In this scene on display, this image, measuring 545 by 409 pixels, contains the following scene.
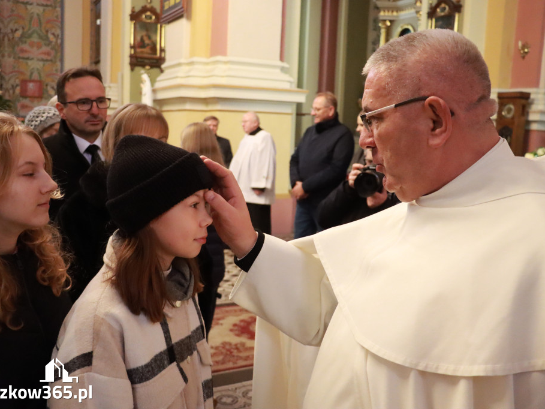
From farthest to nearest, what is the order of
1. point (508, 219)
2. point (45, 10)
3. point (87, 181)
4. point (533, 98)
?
point (45, 10), point (533, 98), point (87, 181), point (508, 219)

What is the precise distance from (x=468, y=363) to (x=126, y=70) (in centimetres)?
1045

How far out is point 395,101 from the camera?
146cm

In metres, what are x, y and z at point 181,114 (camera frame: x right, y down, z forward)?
(-1.25, -1.23, 7.48)

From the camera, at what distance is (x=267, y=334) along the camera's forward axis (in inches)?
72.5

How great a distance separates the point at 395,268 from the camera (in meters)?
1.44

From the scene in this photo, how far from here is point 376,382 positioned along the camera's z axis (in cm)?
131

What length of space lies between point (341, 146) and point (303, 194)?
1.93ft

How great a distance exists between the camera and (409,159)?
147cm

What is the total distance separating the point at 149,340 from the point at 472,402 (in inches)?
31.0

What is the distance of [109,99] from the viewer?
9.99ft

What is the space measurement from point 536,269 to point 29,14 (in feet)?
47.1

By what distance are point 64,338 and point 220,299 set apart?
12.3ft

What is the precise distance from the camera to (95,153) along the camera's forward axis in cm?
277

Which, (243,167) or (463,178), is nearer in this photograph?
(463,178)

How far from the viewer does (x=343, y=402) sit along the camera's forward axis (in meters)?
1.39

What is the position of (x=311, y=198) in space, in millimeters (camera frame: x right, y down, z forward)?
(381, -62, 5363)

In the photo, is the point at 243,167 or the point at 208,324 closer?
the point at 208,324

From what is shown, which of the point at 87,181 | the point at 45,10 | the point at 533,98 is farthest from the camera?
the point at 45,10

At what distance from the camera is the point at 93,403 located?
1.30m

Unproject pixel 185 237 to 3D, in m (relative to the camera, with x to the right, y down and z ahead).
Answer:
(-0.23, 0.09, 1.47)

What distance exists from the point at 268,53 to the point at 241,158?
80.0 inches

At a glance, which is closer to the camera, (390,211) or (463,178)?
(463,178)
